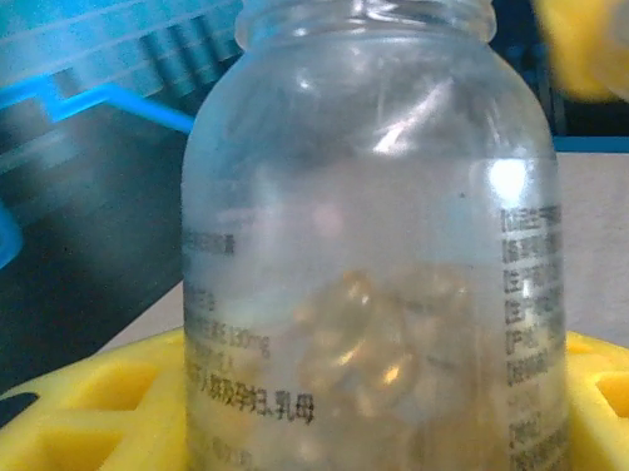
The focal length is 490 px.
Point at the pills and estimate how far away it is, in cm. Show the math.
Pixel: (361, 346)
Opposite edges: (297, 367), (491, 367)
Apparent span = 491 − 297 = 194 px
Real span ≈ 2.0 cm
Distance = focal length × real span / apparent span = 490 × 2.0 / 194 = 5.1 cm
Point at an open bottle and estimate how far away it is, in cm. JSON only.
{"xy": [374, 222], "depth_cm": 4.9}
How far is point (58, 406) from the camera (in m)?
0.062
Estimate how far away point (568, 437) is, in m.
0.063
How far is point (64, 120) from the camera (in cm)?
52.0
